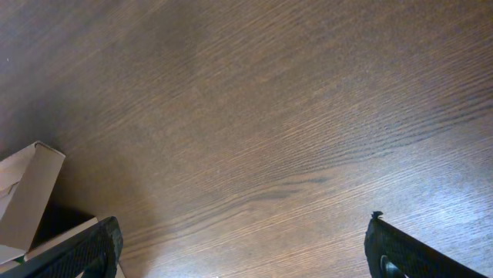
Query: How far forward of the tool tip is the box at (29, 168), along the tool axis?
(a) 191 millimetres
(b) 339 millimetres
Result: (a)
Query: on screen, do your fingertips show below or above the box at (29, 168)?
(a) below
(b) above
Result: (a)
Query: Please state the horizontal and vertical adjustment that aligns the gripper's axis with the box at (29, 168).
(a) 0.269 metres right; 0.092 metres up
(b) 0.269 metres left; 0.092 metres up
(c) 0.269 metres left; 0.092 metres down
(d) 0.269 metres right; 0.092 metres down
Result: (c)
